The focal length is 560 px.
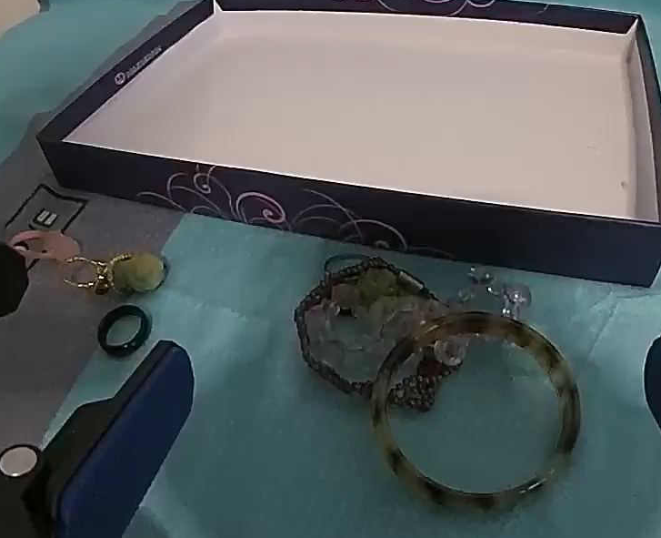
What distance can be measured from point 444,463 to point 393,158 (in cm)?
14.5

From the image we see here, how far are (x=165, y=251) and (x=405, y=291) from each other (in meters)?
0.11

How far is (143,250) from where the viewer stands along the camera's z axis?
0.24 metres

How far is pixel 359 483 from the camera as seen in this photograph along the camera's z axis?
0.16 m

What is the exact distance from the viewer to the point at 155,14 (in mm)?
445

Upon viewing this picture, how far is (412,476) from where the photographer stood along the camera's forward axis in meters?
0.14

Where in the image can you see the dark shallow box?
(195, 197)

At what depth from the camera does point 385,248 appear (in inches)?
8.47

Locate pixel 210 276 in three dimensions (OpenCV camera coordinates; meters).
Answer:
(-0.049, 0.004, 0.223)

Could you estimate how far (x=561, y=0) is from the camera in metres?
0.36

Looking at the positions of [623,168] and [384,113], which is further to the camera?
[384,113]

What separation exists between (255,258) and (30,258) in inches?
4.67

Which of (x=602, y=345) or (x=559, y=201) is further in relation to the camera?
(x=559, y=201)

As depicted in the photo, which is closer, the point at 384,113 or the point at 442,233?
the point at 442,233

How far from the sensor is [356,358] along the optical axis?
18.0 cm

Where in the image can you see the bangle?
(475, 411)

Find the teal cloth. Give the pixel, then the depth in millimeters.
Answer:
(277, 516), 154 millimeters

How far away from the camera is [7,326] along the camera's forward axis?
0.719ft

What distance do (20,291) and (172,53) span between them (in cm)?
26.3

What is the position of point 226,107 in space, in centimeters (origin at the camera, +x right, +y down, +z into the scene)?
(-6.1, -9.0, 30.6)
